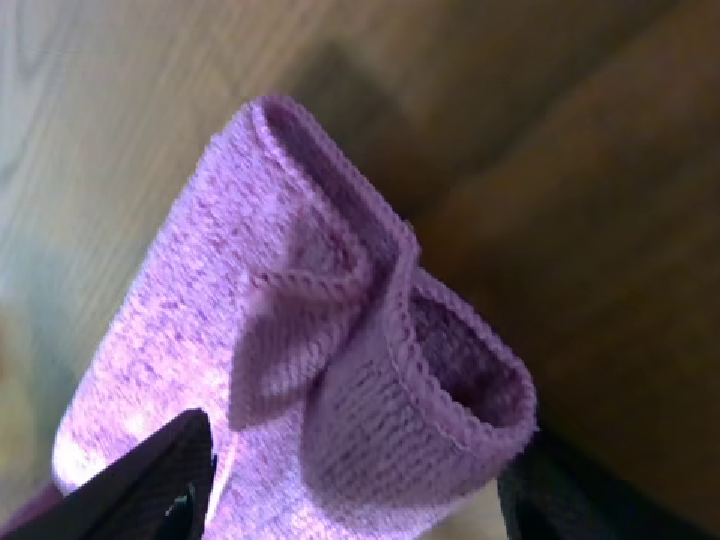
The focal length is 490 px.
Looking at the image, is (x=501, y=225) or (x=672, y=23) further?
(x=501, y=225)

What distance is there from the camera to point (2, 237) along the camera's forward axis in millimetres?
317

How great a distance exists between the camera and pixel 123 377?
0.149 m

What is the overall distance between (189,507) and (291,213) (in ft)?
0.186

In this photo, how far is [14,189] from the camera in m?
0.289

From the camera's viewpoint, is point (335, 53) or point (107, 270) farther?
point (107, 270)

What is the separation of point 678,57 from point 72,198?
0.795 ft

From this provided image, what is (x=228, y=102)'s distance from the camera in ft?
0.468

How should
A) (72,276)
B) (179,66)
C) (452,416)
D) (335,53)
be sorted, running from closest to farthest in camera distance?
(452,416) < (335,53) < (179,66) < (72,276)

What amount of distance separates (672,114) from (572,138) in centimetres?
1.5

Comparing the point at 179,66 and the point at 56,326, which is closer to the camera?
the point at 179,66

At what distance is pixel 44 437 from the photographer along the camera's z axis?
299 mm

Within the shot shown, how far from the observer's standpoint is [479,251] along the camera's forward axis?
3.78 inches

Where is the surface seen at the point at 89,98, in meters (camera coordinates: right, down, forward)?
(-0.117, -0.074, 0.206)

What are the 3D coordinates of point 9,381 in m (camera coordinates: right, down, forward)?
(-0.253, 0.081, 0.344)

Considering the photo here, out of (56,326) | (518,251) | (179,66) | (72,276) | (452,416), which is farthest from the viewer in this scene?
(56,326)

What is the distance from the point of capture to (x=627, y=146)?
77mm

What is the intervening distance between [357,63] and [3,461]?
0.438 meters

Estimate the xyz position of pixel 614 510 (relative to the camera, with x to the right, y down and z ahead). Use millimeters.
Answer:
(32, 30, 61)

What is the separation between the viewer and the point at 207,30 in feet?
0.477

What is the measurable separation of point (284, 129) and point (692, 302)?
76 mm

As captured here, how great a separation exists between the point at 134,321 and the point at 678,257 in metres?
0.131

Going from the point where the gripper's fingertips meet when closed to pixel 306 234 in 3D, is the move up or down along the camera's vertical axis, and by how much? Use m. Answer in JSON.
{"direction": "up", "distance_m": 0.041}

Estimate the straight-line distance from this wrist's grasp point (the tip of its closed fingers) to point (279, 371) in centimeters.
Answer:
2.0

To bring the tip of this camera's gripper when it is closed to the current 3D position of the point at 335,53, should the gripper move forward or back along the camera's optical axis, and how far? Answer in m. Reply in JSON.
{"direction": "forward", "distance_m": 0.019}

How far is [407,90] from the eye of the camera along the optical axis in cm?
10.2

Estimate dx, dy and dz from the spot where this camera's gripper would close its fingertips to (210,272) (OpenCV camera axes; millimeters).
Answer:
(-32, -34, 15)
